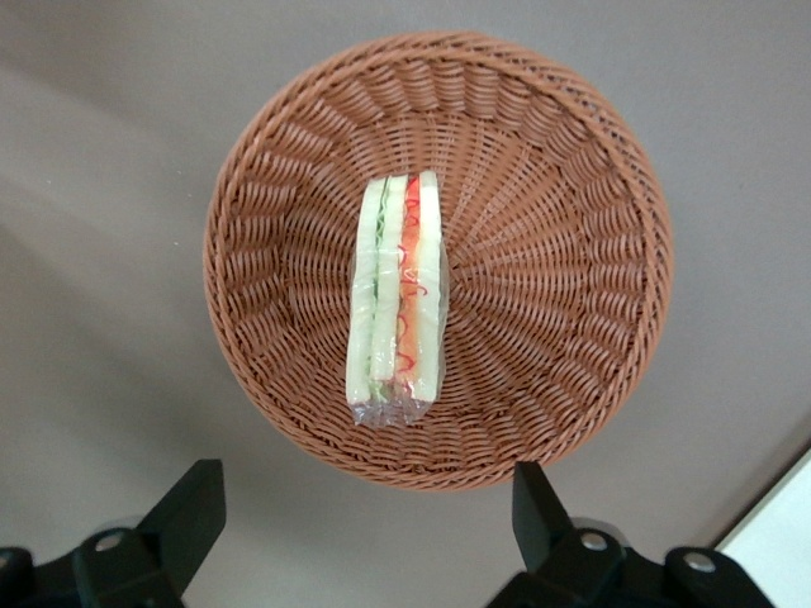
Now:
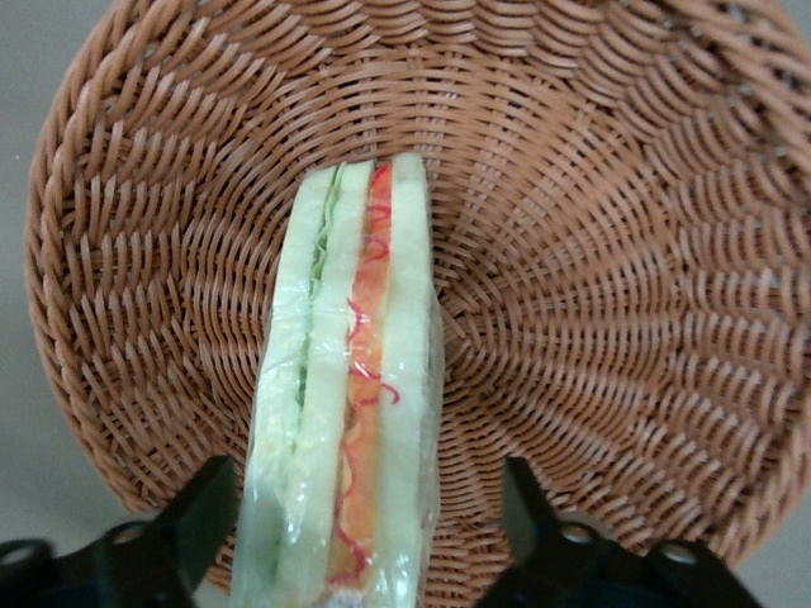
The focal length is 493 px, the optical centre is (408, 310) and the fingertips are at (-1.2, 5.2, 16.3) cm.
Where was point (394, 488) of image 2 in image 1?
[426, 335]
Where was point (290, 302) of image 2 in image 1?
[366, 247]
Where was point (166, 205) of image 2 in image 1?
[280, 201]
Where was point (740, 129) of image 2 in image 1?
[600, 160]
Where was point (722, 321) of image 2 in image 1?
[607, 268]
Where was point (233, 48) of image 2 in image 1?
[333, 113]
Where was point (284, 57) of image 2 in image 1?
[358, 117]
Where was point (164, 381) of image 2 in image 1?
[268, 313]
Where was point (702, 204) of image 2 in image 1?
[591, 201]
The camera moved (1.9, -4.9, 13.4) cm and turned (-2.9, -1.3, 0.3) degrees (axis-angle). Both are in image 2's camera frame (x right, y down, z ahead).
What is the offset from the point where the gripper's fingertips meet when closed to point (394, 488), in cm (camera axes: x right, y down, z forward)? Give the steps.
Same point in image 1: (426, 335)
Lens distortion: small
Without the rotation = (426, 335) rotated by (2.9, 1.3, -0.3) degrees = (437, 310)
Disparity in y = 310 − 488 = -178 px
Pixels from centre = 310 − 310 = 0 px
Depth = (focal length × move down − pixels from centre × move ahead) / disparity = (493 × (-4.9) − 0 × 13.4) / (-178) = (-2415.7 − 0) / (-178) = -2415.7 / (-178) = 13.6 cm
Right of the camera = (x − centre x) × depth / focal length = (394 − 408) × 13.6 / 493 = -0.4 cm
Down from the camera = (y − centre y) × depth / focal length = (488 − 310) × 13.6 / 493 = 4.9 cm
From the fingertips = (right, down, depth) − fingertips = (-0.4, 4.9, 13.6) − (-1.2, 5.2, 16.3) = (0.8, -0.3, -2.7) cm
Between the fingers? maybe
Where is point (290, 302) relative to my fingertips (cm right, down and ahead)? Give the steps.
Same point in image 1: (366, 247)
Lens distortion: small
Without the rotation = (366, 247) rotated by (2.9, 1.3, -0.3) degrees = (377, 222)
Disparity in x = 377 − 290 = 87 px
Pixels from centre = 377 − 408 = -31 px
Depth = (focal length × move right − pixels from centre × move ahead) / disparity = (493 × 1.9 − (-31) × 13.4) / 87 = (936.7 − (-415.4)) / 87 = 1352.1 / 87 = 15.5 cm
Right of the camera = (x − centre x) × depth / focal length = (290 − 408) × 15.5 / 493 = -3.7 cm
Down from the camera = (y − centre y) × depth / focal length = (302 − 310) × 15.5 / 493 = -0.3 cm
From the fingertips = (right, down, depth) − fingertips = (-3.7, -0.3, 15.5) − (-1.2, 5.2, 16.3) = (-2.5, -5.5, -0.8) cm
Between the fingers? no
